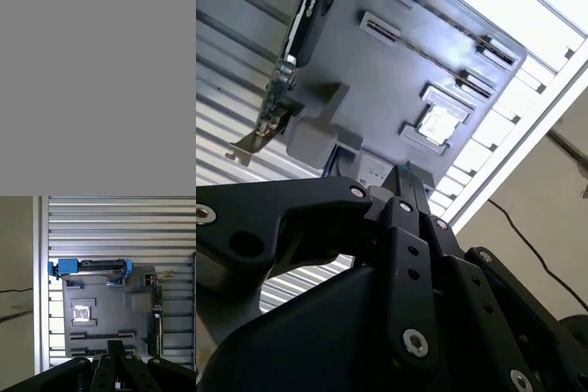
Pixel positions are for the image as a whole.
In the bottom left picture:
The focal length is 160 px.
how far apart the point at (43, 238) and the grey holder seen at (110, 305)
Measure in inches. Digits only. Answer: 8.7
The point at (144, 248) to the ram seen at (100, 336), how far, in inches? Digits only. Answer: 8.9
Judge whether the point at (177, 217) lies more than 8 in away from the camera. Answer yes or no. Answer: yes
